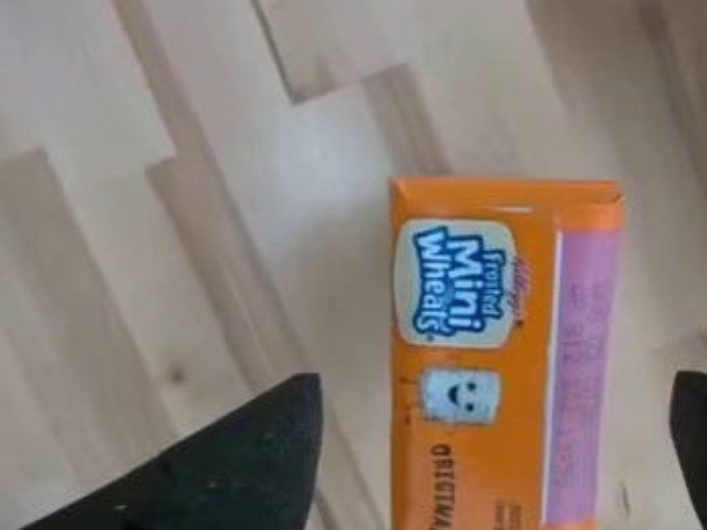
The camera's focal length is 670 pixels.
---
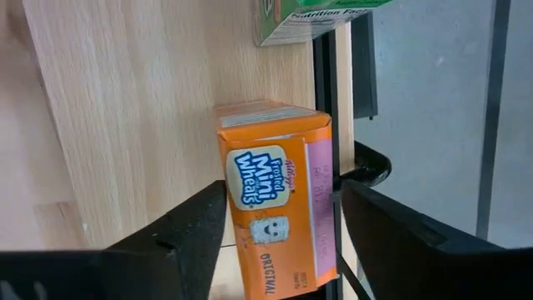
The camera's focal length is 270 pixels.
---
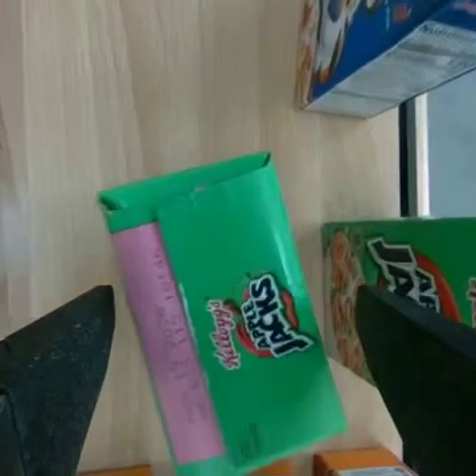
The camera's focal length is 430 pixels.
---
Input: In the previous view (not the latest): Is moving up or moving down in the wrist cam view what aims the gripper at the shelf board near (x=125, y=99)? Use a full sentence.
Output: For the jaws to point directly at the shelf board near (x=125, y=99), the camera frame direction is up.
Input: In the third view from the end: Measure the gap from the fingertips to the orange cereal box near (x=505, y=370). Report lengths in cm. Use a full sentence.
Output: The orange cereal box near (x=505, y=370) is located 0.9 cm from the end effector's fingertips.
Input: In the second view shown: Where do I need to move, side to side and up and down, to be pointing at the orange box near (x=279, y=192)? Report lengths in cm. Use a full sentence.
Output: The in-plane displacement between the gripper axis and the orange box near (x=279, y=192) amounts to 0.5 cm left and 0.5 cm up.
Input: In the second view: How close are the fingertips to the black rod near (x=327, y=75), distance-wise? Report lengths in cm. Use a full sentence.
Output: The gap between the jaw tips and the black rod near (x=327, y=75) is about 16.4 cm.
